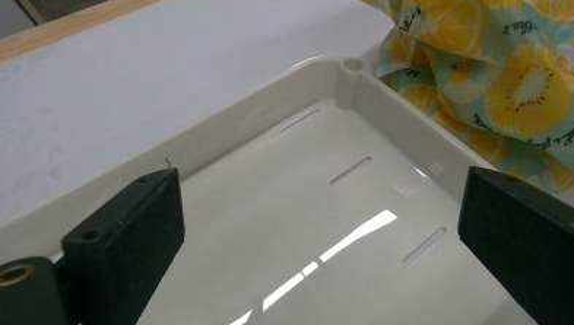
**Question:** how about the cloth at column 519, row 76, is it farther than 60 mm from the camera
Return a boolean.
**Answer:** True

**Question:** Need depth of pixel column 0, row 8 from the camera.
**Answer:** Approximately 1028 mm.

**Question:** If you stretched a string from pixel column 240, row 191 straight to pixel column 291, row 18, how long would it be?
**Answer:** Approximately 195 mm.

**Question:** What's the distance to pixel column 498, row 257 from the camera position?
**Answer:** Approximately 80 mm.

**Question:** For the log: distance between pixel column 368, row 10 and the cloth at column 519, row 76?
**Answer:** Approximately 196 mm.

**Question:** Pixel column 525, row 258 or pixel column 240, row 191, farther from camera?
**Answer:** Pixel column 240, row 191.

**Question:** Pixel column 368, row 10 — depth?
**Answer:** Approximately 312 mm.

